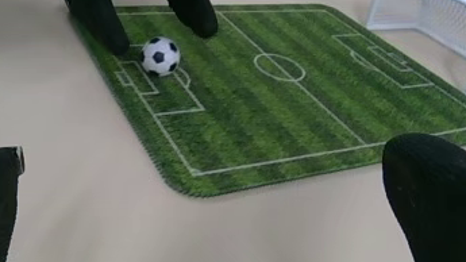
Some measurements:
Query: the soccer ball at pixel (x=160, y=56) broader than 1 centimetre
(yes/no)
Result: yes
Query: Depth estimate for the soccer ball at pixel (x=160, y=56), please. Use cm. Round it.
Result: It's 31 centimetres away.
